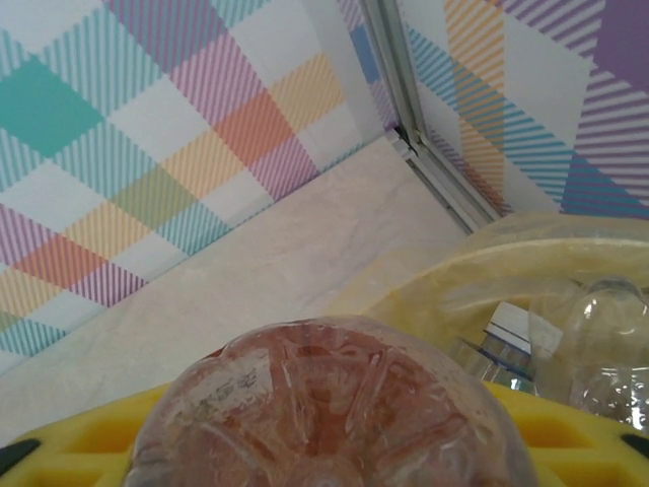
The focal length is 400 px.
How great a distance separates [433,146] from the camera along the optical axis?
0.617 m

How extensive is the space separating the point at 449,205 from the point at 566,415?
50.9 cm

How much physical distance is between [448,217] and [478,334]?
0.325m

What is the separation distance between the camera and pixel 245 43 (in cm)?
46.2

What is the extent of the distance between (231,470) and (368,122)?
2.017 feet

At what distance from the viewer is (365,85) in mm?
572

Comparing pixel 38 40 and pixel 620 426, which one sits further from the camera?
pixel 38 40

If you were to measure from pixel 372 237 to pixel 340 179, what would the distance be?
123mm

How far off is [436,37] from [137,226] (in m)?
0.475

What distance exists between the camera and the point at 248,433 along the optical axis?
0.060 metres

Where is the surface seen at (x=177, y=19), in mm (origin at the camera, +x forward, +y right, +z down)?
(416, -150, -237)

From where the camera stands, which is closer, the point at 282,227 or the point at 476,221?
the point at 476,221

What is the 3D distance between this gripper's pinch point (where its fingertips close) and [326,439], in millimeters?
32

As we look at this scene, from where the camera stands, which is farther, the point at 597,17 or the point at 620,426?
the point at 597,17

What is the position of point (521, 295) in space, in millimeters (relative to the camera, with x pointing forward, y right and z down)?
(208, 106, 27)

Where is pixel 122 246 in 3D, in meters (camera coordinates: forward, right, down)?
(0.608, -0.303, 0.002)

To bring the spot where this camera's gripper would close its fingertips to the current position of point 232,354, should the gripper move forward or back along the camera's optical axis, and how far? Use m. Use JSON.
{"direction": "back", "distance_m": 0.022}

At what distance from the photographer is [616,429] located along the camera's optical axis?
0.063 m

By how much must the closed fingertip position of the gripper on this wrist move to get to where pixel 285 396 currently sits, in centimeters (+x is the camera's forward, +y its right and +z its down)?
(-2.9, -0.7, -1.1)

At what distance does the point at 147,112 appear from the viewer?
47.5cm

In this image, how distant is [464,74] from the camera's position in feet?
1.374

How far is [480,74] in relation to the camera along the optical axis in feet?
1.282

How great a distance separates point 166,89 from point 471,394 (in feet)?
1.623

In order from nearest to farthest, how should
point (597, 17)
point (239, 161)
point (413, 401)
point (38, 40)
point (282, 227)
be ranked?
point (413, 401)
point (597, 17)
point (38, 40)
point (239, 161)
point (282, 227)

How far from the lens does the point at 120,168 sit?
0.515 m

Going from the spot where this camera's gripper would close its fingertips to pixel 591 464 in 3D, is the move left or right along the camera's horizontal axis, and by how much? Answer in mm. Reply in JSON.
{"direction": "right", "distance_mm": 37}

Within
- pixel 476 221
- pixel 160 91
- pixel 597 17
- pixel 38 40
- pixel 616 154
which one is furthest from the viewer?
pixel 476 221
